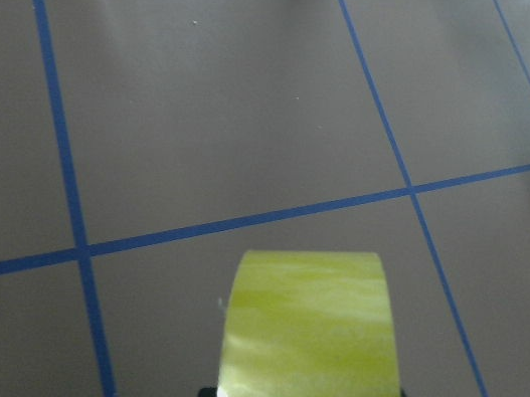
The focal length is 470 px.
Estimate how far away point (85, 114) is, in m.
0.43
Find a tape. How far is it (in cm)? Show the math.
Location: (310, 327)
Edges: (225, 324), (392, 324)
Size in pixels = 392 − 225 = 167 px
True size ≈ 4.9 cm
Distance from the camera = focal length × true size ÷ size in pixels = 470 × 4.9 ÷ 167 = 13.8 cm
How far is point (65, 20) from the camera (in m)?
0.46
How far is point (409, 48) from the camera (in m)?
0.70
